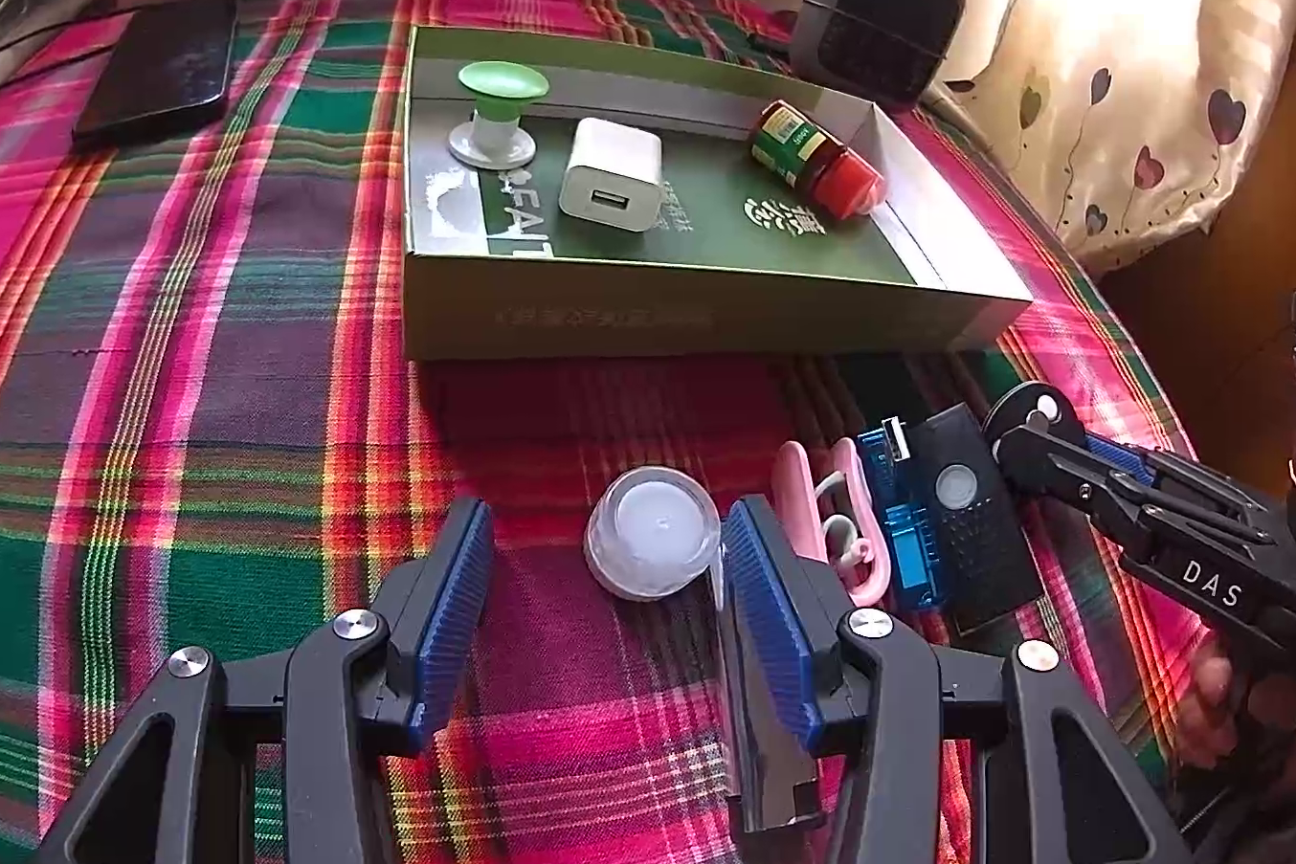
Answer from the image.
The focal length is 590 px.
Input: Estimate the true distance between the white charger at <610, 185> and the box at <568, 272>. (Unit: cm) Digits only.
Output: 6.7
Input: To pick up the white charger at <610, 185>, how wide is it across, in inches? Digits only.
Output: 1.2
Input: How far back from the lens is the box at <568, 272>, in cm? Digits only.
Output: 13.3
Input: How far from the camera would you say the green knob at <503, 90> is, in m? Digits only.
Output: 0.185
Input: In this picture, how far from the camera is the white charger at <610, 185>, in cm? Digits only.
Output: 18.8
